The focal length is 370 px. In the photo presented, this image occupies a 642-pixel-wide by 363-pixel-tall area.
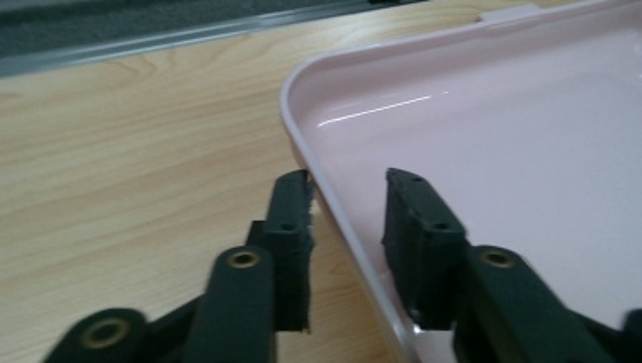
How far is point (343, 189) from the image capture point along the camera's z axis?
6.62 inches

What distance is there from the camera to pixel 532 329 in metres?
0.06

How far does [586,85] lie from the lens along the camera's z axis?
0.688 feet

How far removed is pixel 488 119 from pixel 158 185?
0.18 m

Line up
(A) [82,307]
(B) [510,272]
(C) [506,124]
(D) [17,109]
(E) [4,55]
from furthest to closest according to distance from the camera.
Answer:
(E) [4,55]
(D) [17,109]
(C) [506,124]
(A) [82,307]
(B) [510,272]

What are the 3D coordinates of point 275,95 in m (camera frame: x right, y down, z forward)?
(-0.031, -0.059, 0.251)

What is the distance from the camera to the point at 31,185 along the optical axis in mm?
196

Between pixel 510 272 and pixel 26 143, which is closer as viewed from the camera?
pixel 510 272

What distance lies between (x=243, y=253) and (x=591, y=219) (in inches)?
6.80

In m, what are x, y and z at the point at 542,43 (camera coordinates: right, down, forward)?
(0.118, -0.074, 0.198)

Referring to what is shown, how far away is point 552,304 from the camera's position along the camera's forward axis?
62 mm

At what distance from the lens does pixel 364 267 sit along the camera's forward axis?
94 mm

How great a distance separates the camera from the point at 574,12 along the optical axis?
0.620 ft

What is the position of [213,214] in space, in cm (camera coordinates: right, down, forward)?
(-6.1, 1.9, 20.4)

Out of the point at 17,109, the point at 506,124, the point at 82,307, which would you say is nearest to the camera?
the point at 82,307

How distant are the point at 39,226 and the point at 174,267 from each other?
2.93 inches

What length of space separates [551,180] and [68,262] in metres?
0.24

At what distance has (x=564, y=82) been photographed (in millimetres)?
209

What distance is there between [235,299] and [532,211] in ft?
0.52

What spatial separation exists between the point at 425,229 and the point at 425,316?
0.02 m

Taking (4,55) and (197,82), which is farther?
(4,55)

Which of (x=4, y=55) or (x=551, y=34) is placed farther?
(x=4, y=55)

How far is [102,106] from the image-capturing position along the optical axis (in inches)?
8.94
